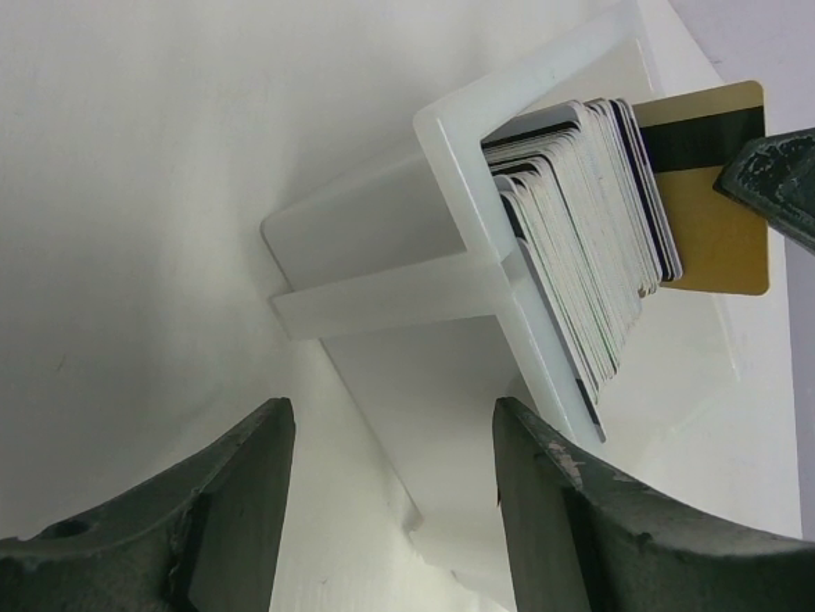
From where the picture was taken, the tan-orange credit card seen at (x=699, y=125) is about 0.149 m away.
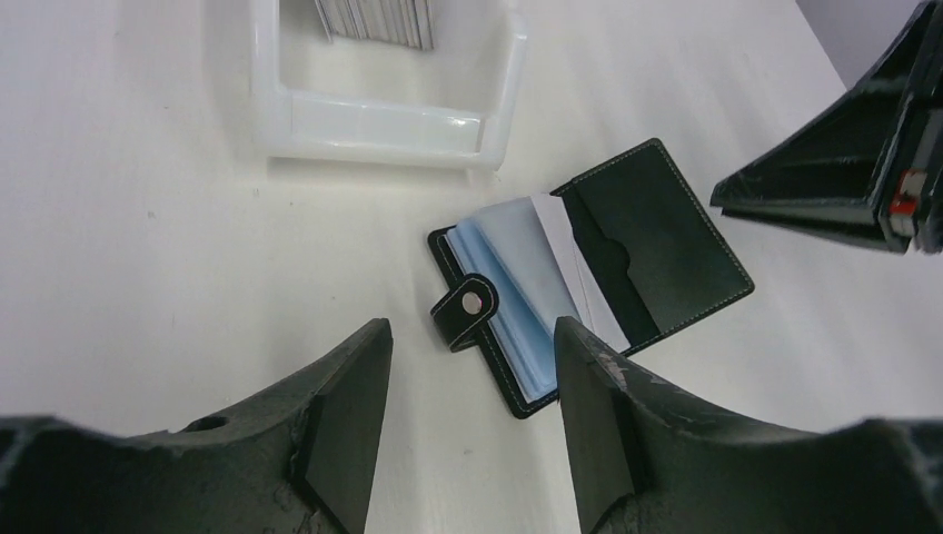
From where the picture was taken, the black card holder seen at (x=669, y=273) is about 0.262 m away.
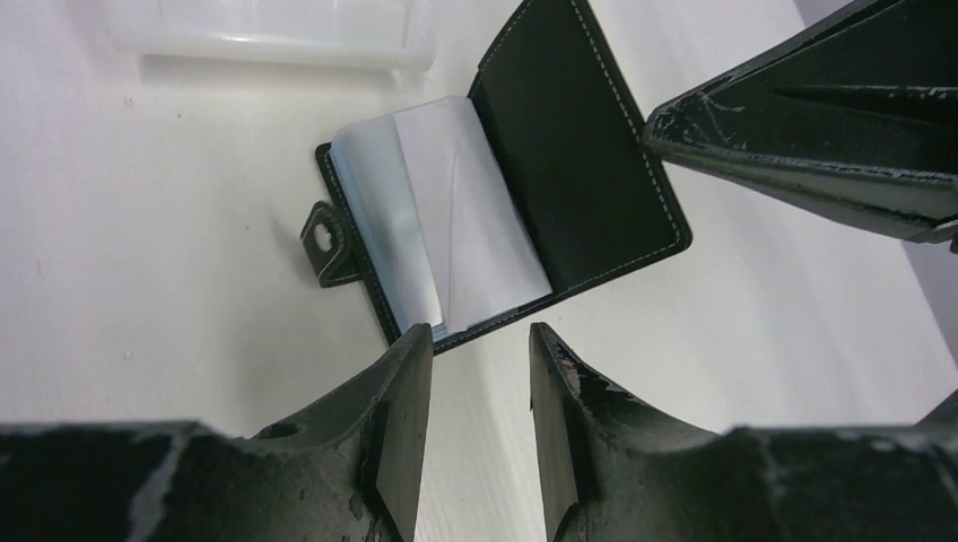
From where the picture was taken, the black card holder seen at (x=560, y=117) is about 0.173 m away.
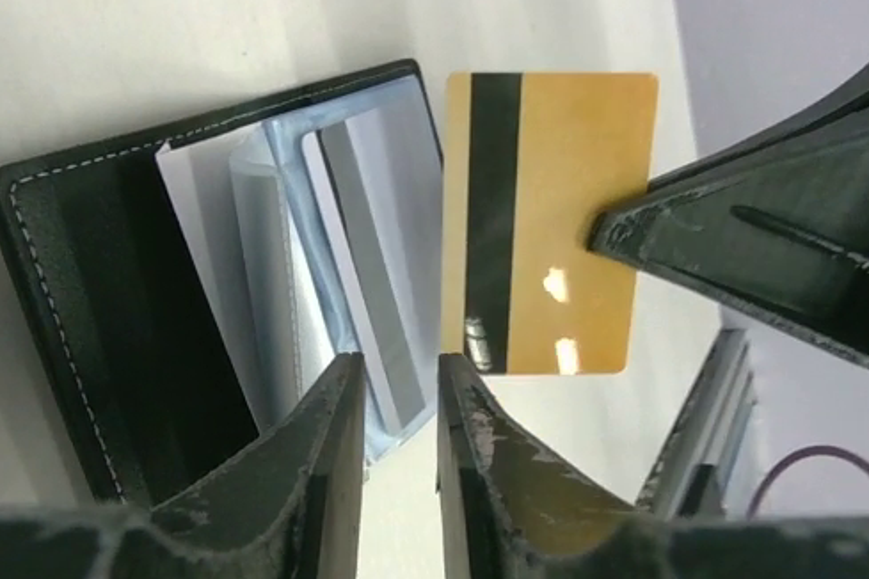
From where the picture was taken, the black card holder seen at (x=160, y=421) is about 0.147 m away.
